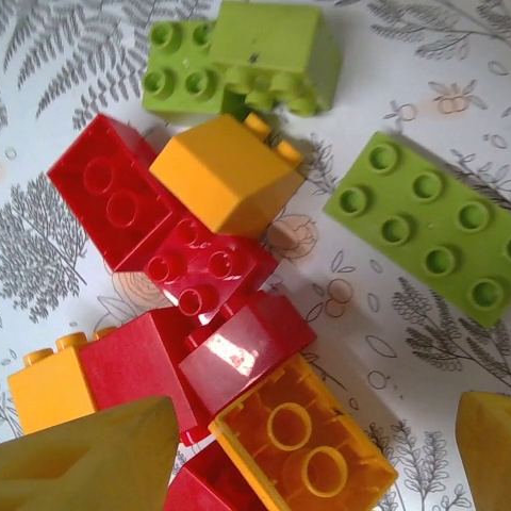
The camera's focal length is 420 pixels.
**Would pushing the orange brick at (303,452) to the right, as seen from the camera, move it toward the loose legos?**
no

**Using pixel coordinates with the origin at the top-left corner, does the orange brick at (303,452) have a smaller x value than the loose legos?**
no

